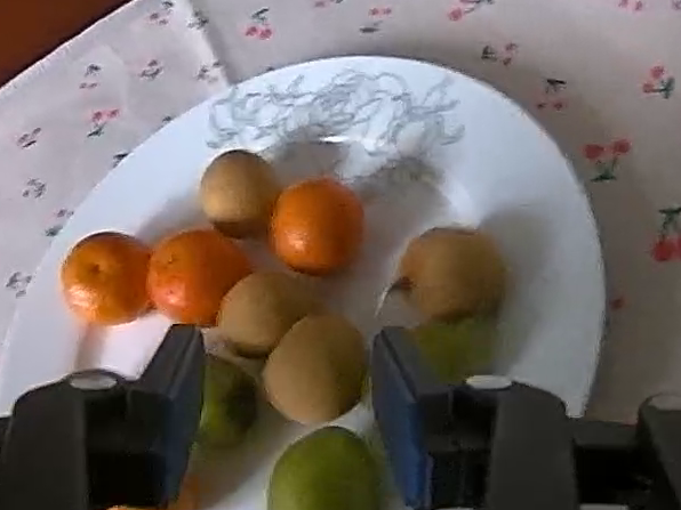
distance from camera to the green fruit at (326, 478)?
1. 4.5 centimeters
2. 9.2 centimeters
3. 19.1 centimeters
3
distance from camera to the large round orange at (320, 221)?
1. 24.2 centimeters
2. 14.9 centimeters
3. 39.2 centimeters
1
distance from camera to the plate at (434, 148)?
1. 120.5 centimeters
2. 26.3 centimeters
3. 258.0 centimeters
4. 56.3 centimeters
2
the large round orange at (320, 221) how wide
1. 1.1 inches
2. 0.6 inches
1
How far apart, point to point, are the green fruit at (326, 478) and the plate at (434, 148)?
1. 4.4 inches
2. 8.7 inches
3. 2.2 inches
1
